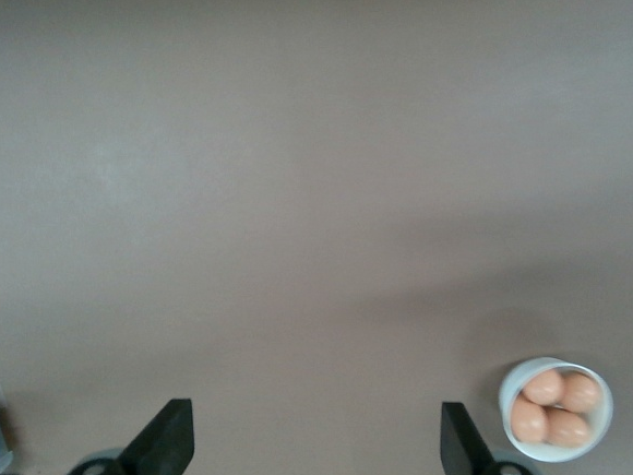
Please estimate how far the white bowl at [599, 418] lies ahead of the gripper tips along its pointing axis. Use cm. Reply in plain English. In the pointing direction, the distance still to close between the jaws and the white bowl is 28.2cm.
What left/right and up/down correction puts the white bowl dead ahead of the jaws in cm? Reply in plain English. You point straight at the white bowl after moving 29.2cm right and 15.4cm down.
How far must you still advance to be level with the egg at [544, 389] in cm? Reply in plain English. The approach depth from the fingertips to the egg at [544, 389] is about 26.9cm.
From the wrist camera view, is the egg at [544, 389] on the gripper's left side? no
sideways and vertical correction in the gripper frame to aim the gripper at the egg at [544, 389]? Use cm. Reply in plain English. The in-plane displacement from the gripper axis to the egg at [544, 389] amounts to 22.1cm right and 11.3cm down.
